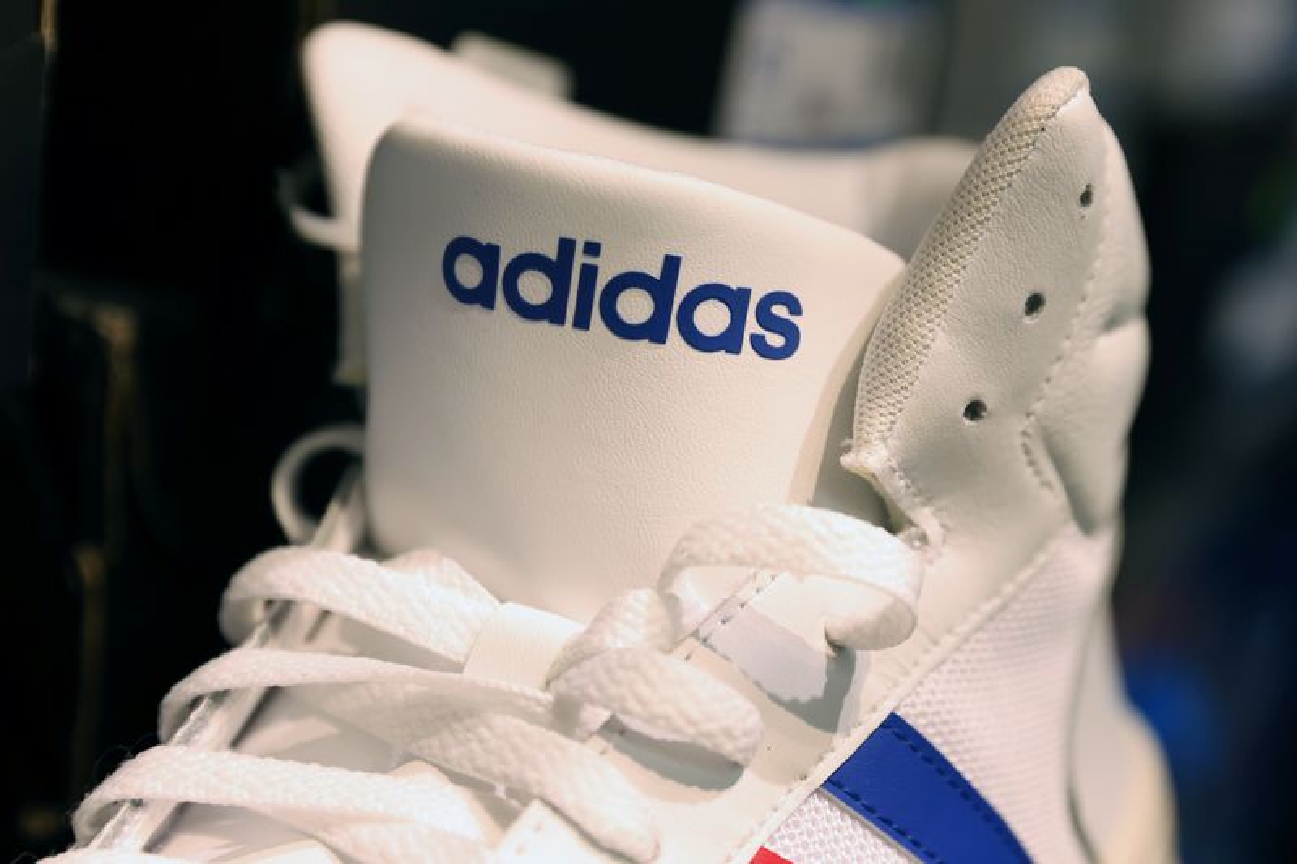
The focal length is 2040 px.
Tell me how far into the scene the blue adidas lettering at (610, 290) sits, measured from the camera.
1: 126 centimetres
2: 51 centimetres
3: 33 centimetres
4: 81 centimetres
3
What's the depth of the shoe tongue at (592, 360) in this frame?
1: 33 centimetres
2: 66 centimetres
1
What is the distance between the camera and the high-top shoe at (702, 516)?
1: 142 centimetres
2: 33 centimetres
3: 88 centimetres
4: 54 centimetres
2
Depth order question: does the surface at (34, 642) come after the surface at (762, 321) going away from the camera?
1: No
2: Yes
2
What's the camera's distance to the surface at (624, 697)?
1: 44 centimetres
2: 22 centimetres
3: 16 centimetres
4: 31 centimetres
4
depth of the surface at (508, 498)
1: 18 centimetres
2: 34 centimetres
2
